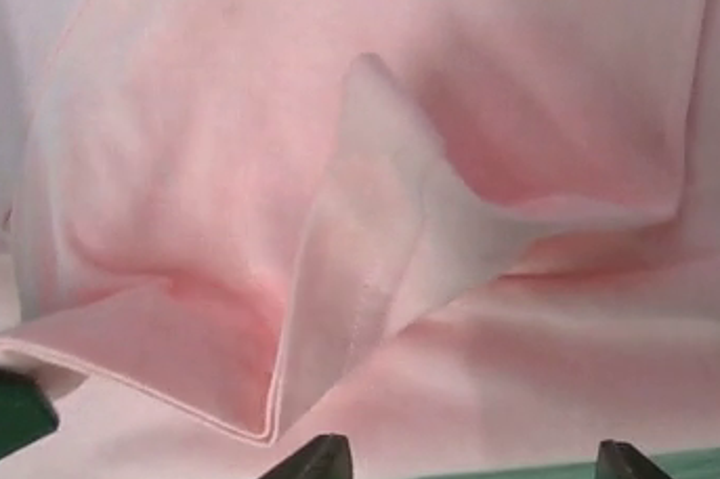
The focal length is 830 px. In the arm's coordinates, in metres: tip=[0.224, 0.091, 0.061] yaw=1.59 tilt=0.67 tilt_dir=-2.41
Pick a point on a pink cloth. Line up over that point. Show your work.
Pink cloth: at (590, 154)
Going straight down, the gripper lands at: (568, 364)
Error right in the image ≈ 0.004 m
Error up in the image ≈ 0.047 m
Image right, in the arm's axes = (cos(yaw), sin(yaw)) = (cos(1.59), sin(1.59)) = (-0.019, 1.000)
Image up, in the arm's axes = (-sin(yaw), cos(yaw)) = (-1.000, -0.019)
Move = error right × image right + error up × image up = 0.004 × (-0.019, 1.000) + 0.047 × (-1.000, -0.019) = (-0.047, 0.003) m
Goal = tip + move = (0.224, 0.091) + (-0.047, 0.003) = (0.177, 0.094) m
Length of the move = √((-0.047)² + 0.003²) = 0.047 m
Lined up before the move (within 0.02 m)? 0.047 ≥ 0.02, so no
